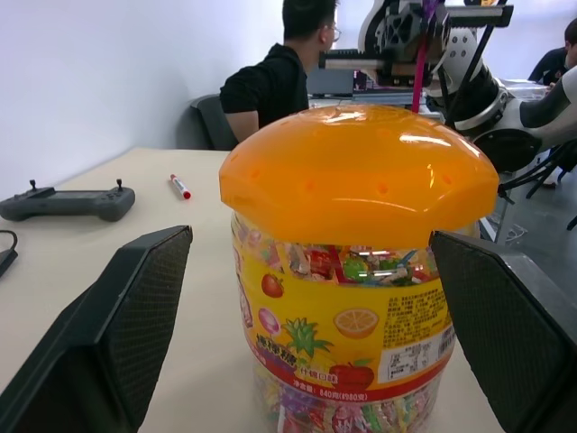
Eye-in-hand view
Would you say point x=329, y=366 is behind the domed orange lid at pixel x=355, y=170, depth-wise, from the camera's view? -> yes
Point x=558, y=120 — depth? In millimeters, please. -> 354 mm
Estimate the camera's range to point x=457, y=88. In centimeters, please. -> 35.8 cm
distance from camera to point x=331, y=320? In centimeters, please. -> 14.6 cm
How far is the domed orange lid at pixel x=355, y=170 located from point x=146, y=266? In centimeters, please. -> 8.1 cm
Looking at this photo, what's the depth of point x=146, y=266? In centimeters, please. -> 7.0 cm
